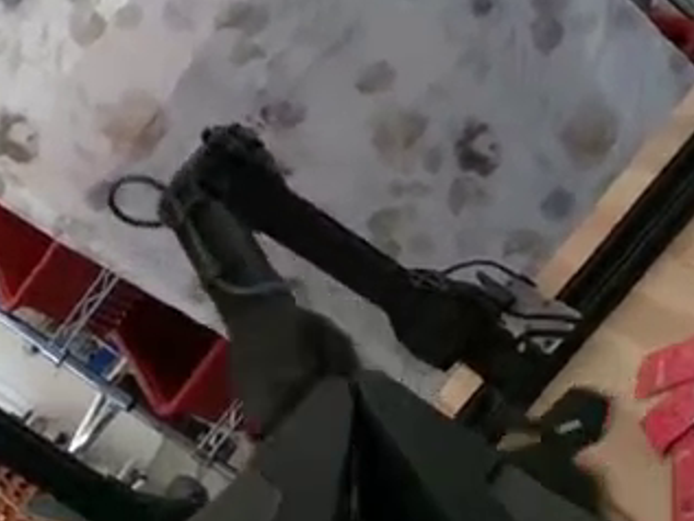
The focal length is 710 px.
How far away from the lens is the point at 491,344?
729 millimetres

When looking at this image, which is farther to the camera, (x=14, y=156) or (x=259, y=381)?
(x=14, y=156)

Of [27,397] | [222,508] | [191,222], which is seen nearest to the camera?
[222,508]

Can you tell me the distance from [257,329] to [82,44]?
0.896m

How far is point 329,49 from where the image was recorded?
121.0cm

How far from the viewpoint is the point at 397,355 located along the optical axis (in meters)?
1.205

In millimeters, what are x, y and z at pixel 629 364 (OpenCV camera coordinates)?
(249, 93, 647)

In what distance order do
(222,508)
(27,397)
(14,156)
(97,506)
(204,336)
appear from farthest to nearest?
(27,397) > (204,336) > (14,156) > (97,506) > (222,508)

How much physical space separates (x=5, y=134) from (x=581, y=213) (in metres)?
0.996

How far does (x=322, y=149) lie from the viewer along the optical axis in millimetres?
1227

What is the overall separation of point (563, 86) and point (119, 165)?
77.2 cm

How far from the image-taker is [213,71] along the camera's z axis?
118.4 centimetres

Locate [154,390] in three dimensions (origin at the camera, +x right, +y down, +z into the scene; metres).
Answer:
(-0.366, 0.247, 1.317)

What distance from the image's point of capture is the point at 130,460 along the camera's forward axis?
396.3 centimetres

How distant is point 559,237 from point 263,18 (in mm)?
638

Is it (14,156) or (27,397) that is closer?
(14,156)

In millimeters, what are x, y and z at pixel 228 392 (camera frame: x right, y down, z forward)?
(-221, 247, 1305)

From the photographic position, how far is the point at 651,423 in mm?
574

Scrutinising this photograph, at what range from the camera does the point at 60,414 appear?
14.189ft

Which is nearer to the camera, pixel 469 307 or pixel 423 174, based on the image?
pixel 469 307

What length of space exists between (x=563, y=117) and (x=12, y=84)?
3.066 ft

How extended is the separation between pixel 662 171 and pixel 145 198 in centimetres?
78.9

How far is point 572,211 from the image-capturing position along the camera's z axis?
1288 millimetres
